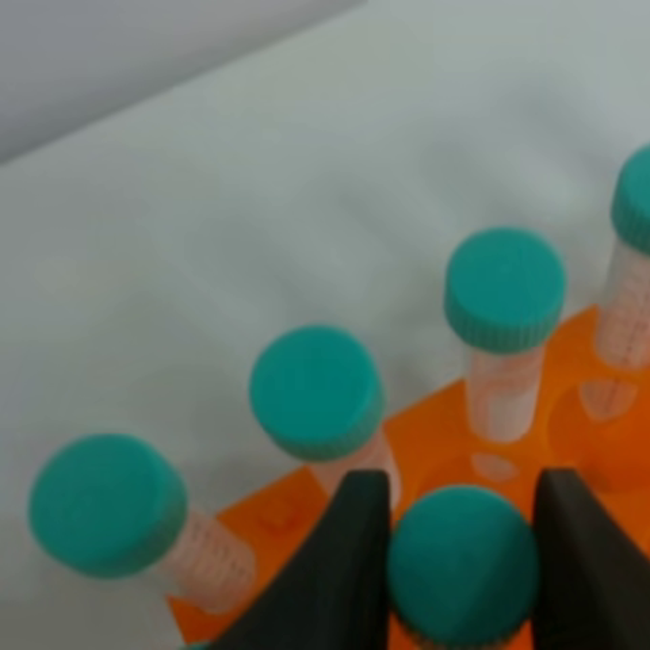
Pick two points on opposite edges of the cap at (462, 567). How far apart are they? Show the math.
True size ~ 1.9 cm
Edge pixels: (387, 567), (538, 567)
Size in the image = 538 - 387 = 151 px
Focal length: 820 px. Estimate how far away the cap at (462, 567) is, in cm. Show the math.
Depth = focal length * true size / size in the image = 820 * 1.9 / 151 = 10.3 cm
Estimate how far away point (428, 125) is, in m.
0.33
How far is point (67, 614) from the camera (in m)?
0.25
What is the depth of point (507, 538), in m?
0.10
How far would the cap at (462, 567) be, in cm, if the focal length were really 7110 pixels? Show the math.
Depth = focal length * true size / size in the image = 7110 * 1.9 / 151 = 89.5 cm
